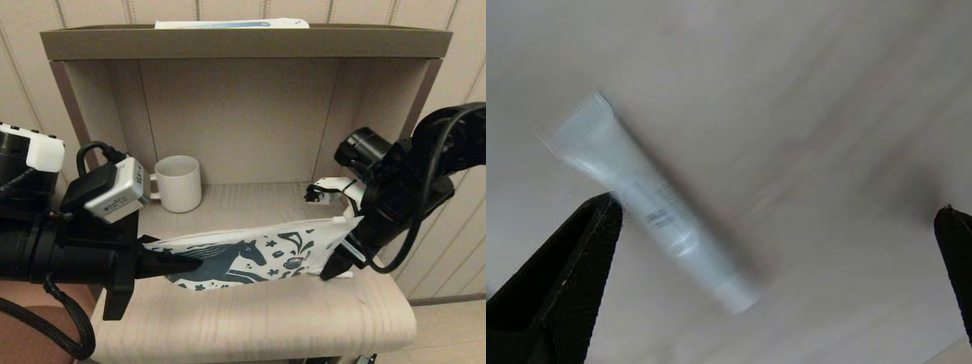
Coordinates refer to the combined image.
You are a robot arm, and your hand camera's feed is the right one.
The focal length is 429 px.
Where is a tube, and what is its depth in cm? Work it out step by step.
Position in the image: (649, 198)
Endpoints: (569, 115), (757, 289)
Span in pixels = sqrt((757 - 569)^2 + (289 - 115)^2) = 256 px
Actual span: about 7.4 cm
Distance from the camera = focal length * actual span / span in pixels = 429 * 7.4 / 256 = 12.4 cm
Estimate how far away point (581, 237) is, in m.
0.10
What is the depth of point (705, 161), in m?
0.12
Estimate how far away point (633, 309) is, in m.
0.14
